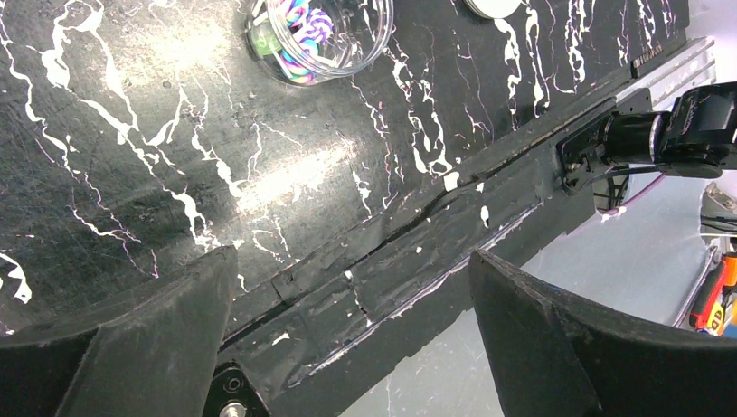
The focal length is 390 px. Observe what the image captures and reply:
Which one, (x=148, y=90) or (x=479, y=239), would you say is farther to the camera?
(x=479, y=239)

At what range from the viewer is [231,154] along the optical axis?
0.910ft

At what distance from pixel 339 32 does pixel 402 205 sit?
6.20 inches

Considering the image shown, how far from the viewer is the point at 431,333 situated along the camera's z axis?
39.9cm

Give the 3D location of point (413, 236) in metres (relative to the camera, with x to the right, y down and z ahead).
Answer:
(0.043, 0.027, 0.377)

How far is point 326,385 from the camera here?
1.127 feet

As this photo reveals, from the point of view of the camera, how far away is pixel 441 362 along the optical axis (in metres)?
0.412

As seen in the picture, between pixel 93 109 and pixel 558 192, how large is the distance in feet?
1.537

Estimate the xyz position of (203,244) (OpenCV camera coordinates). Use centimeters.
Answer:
(-11.8, 2.6, 27.6)

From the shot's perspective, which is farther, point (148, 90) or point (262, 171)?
point (262, 171)

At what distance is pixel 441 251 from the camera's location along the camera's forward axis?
0.396m

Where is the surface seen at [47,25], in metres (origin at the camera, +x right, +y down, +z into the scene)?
(-0.184, -0.105, 0.216)

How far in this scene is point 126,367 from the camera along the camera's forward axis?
0.077 m

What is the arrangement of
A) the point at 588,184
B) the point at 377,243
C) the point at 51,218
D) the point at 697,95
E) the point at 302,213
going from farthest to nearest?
1. the point at 588,184
2. the point at 697,95
3. the point at 377,243
4. the point at 302,213
5. the point at 51,218

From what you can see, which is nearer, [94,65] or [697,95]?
[94,65]

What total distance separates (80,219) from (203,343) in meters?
0.181

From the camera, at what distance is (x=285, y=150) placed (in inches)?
11.70

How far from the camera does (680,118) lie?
16.14 inches

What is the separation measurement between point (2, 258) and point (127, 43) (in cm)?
14.7

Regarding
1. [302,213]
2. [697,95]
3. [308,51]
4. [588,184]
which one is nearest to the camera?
[308,51]

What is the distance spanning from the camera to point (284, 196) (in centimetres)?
30.2

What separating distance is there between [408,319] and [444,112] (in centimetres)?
20.1

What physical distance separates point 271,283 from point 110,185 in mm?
132
